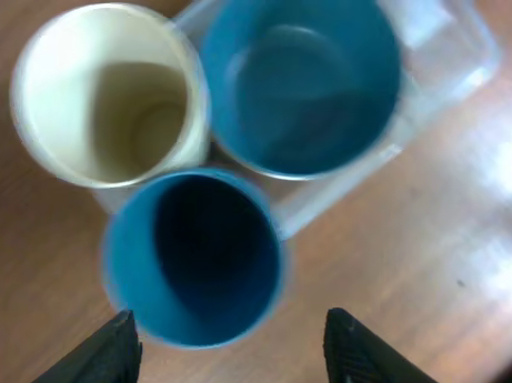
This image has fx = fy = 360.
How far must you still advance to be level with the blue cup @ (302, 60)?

30.0 centimeters

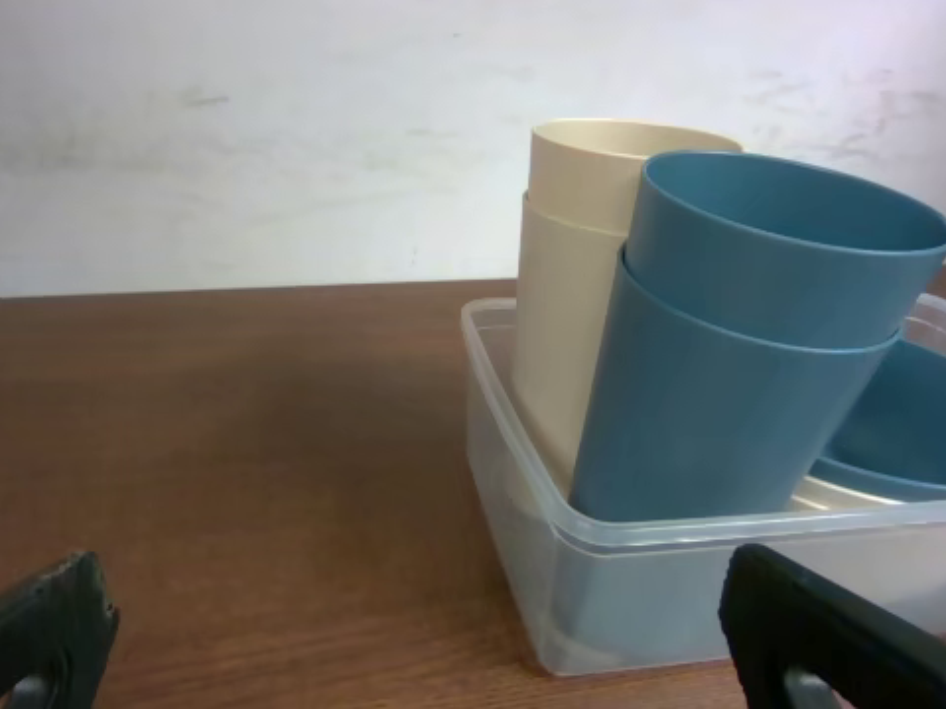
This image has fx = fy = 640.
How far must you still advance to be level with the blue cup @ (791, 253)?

8.9 centimeters

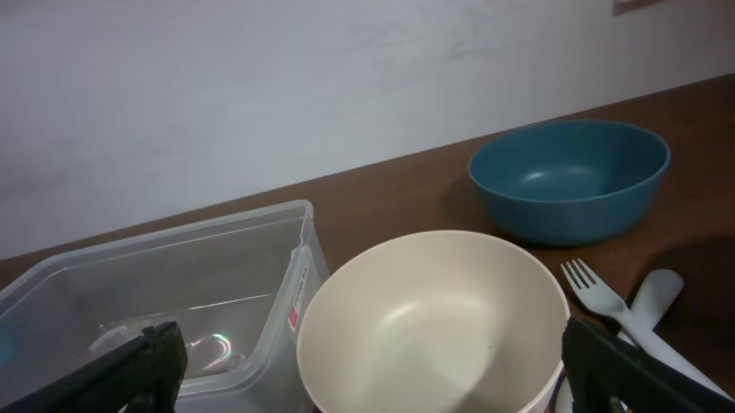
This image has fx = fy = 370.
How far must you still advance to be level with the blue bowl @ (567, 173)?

33.2 centimeters

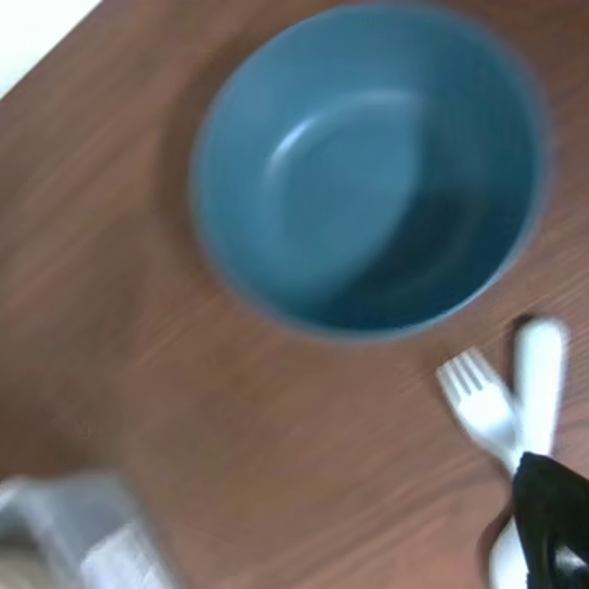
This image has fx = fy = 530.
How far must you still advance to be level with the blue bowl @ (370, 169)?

25.4 centimeters

